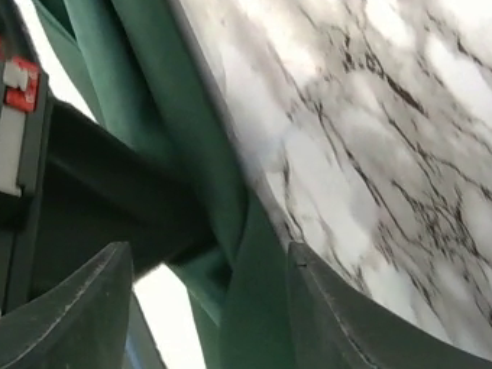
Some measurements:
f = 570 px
Side offset from my fingertips to the napkin near column 149, row 93, in mm? Roughly is fine. Answer in JSON. Positive means right.

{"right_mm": -23}

gripper pushed 200mm where it points... still short of the napkin near column 149, row 93? Answer in JSON.

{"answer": false}

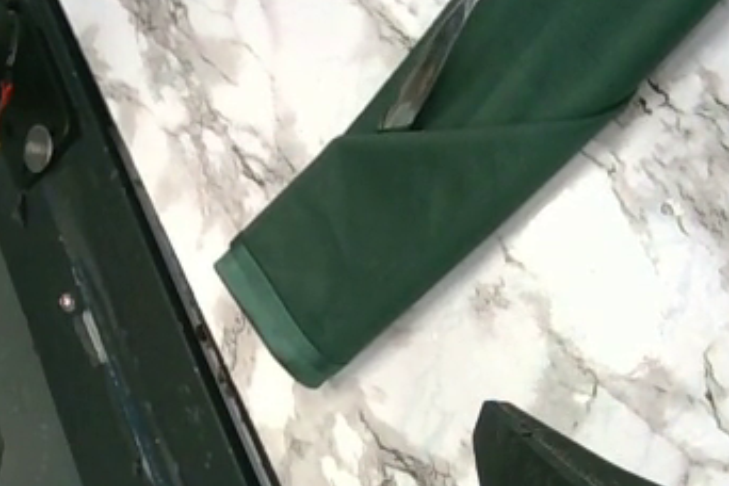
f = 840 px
Side offset from my fingertips to the case, in mm? Roughly is fine. Answer in JSON. Count right as positive.

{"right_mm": 99}

gripper pushed 240mm where it points... still short of the case? Answer in JSON.

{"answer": false}

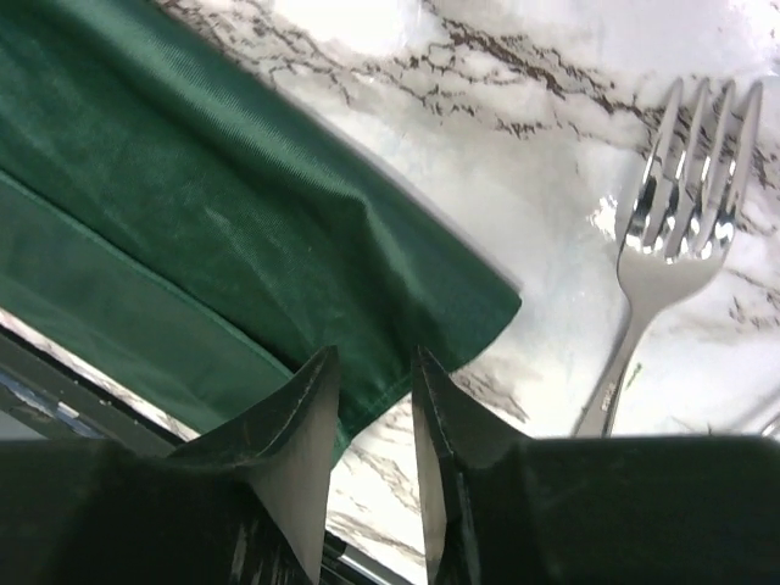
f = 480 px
Side offset from my fingertips to the silver fork near column 683, row 207, in mm? Roughly is fine. Answer in JSON. Count right as positive.

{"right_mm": 82}

